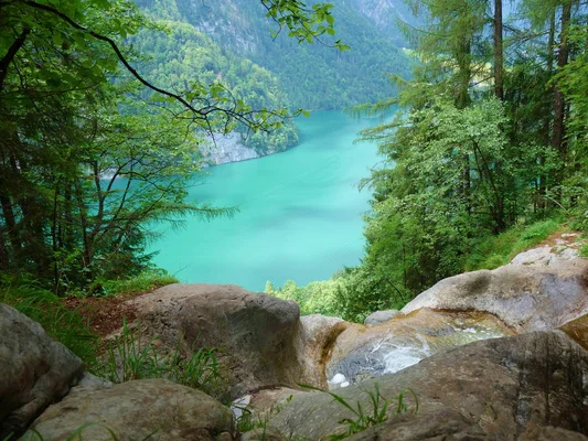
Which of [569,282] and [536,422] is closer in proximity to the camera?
[536,422]

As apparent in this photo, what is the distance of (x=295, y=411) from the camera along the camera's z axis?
2.93m

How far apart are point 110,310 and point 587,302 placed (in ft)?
22.0

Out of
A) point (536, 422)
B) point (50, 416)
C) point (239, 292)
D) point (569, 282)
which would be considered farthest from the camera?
point (569, 282)

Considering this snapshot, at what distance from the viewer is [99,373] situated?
234cm

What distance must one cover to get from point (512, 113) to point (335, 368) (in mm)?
10214

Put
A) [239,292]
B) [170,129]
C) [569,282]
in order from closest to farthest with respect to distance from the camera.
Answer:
[239,292], [569,282], [170,129]

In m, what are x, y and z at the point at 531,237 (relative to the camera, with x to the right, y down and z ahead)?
(5.62, 0.40, 9.30)

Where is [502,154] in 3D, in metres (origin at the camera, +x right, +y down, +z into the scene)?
(5.61, -1.77, 10.56)

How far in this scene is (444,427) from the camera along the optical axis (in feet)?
5.02

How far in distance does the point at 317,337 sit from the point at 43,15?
5.71 meters

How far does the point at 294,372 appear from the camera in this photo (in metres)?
5.71

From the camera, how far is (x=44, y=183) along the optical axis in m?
7.01

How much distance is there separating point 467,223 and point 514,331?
469 cm

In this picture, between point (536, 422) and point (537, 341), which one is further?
point (537, 341)

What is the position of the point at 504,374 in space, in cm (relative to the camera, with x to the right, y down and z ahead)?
(140, 102, 261)

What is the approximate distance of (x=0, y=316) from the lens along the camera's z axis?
168 cm

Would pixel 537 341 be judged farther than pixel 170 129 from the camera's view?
No

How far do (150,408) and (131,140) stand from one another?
753 cm

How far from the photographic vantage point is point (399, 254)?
41.5 ft

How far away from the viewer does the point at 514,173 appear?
10.5 metres

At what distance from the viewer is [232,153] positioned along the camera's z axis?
59617 millimetres

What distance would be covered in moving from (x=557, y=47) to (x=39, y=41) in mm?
12865
